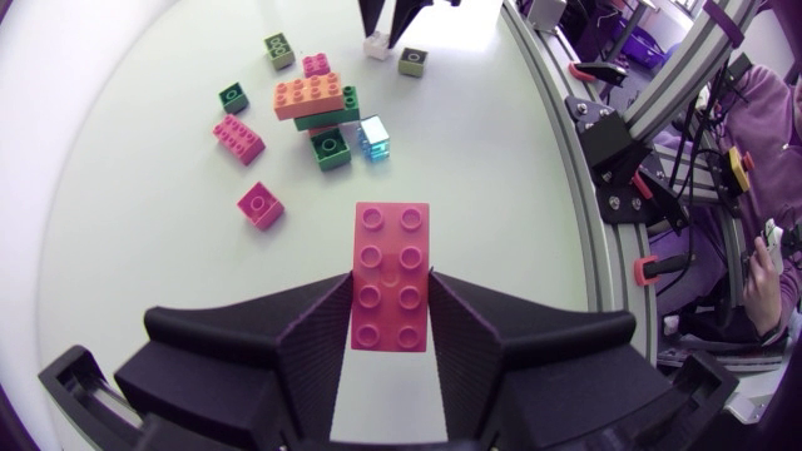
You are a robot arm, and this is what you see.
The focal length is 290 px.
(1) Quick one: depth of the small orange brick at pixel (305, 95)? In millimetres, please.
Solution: 233 millimetres
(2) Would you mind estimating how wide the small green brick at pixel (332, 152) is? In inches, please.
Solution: 1.3 inches
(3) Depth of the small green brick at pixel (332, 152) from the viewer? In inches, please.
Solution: 10.3 inches
